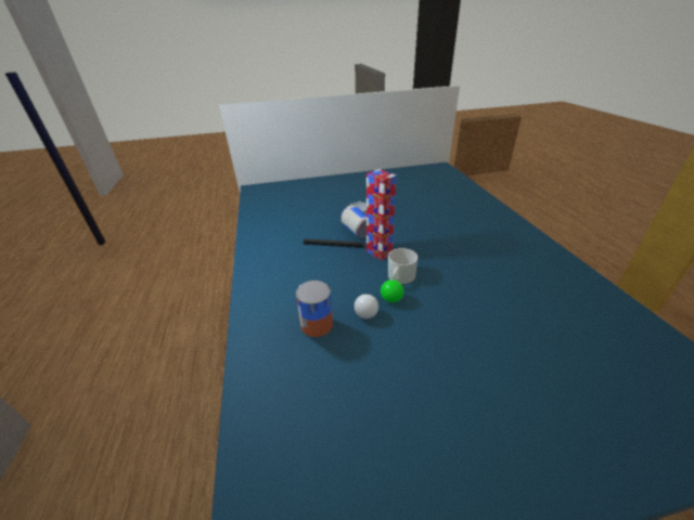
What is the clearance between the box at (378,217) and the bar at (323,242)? About 2.2 centimeters.
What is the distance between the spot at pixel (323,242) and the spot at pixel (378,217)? About 22.1 centimeters.
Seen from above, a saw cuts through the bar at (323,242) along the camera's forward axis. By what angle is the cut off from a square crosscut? About 10 deg.
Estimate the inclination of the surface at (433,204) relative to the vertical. About 90 deg.
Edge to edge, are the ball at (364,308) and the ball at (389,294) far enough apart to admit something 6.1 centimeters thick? Nope.
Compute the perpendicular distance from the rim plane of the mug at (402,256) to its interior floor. About 5.9 centimeters.
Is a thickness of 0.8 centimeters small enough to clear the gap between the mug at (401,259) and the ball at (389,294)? Yep.
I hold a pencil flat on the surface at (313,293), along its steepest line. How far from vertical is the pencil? About 90 deg.
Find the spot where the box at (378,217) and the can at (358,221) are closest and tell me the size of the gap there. About 5.5 centimeters.
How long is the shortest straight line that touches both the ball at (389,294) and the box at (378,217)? About 14.2 centimeters.
